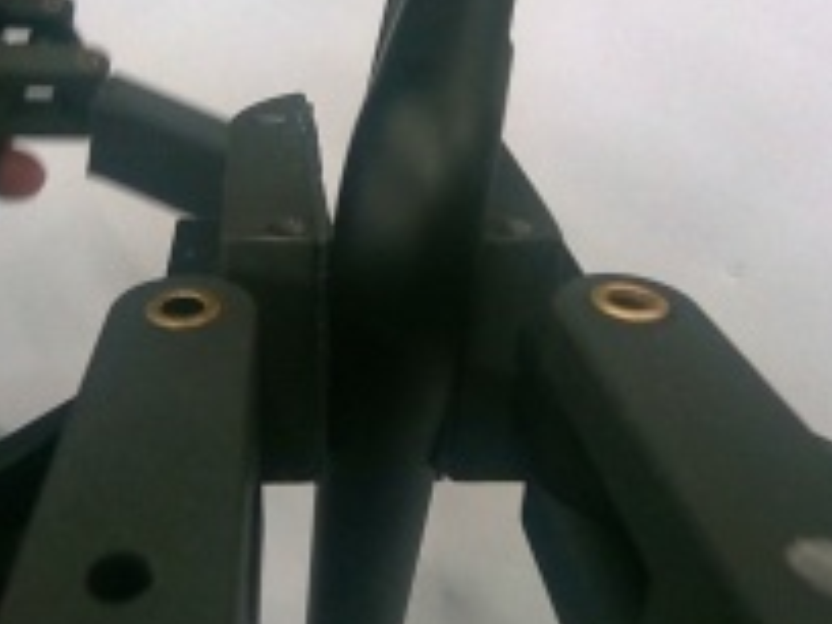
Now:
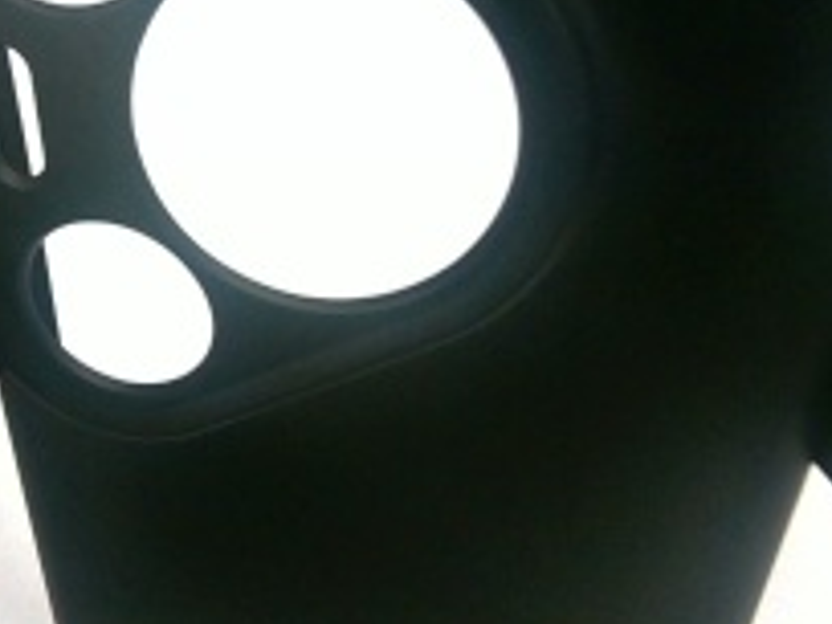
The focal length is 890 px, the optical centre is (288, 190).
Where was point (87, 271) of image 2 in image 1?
hidden
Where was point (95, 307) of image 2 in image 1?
hidden
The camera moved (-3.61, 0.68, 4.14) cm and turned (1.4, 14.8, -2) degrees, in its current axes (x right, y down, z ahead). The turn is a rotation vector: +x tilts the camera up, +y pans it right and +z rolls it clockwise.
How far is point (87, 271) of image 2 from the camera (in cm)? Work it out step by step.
Same point in image 1: hidden, so can't triangulate
Estimated depth ≈ 24.3 cm
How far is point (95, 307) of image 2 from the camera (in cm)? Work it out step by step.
Same point in image 1: hidden, so can't triangulate
Estimated depth ≈ 23.6 cm
